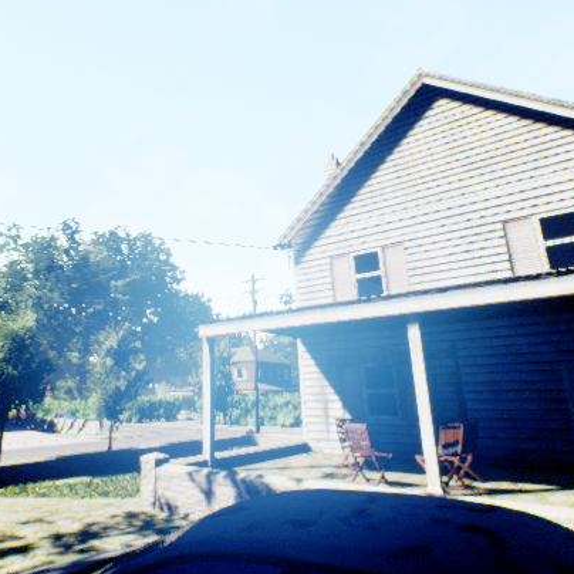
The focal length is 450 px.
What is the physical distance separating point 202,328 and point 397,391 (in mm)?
6060

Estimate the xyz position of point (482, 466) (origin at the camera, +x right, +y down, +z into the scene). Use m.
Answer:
(4.47, 4.19, 11.82)

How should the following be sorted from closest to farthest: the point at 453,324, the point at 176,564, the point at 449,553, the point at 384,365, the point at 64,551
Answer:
the point at 449,553 < the point at 176,564 < the point at 64,551 < the point at 453,324 < the point at 384,365

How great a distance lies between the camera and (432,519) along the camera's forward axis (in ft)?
7.23

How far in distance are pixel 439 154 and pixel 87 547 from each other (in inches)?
524

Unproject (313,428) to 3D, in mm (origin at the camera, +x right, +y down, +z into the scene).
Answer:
(705, 4394, 14871)

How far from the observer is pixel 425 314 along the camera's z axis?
462 inches

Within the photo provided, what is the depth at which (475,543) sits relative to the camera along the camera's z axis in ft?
6.38

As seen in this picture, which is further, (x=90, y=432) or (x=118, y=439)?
(x=90, y=432)

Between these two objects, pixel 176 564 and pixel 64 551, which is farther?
pixel 64 551

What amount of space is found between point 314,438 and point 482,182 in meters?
9.04

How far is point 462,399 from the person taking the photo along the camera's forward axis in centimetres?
1295

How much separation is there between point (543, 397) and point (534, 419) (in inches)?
22.9

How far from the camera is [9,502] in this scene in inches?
427

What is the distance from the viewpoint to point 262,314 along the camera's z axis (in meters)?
10.4

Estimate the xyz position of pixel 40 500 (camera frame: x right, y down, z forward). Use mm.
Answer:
(-6022, 5190, 10635)

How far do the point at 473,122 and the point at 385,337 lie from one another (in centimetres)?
679

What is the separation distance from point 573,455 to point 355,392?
5.19 metres

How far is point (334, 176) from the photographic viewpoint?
15443 millimetres

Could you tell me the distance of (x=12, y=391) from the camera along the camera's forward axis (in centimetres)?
1923

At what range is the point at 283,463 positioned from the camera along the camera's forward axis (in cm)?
1199

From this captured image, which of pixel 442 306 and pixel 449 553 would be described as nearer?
pixel 449 553

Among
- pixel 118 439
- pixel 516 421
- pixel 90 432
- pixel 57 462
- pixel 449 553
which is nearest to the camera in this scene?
pixel 449 553
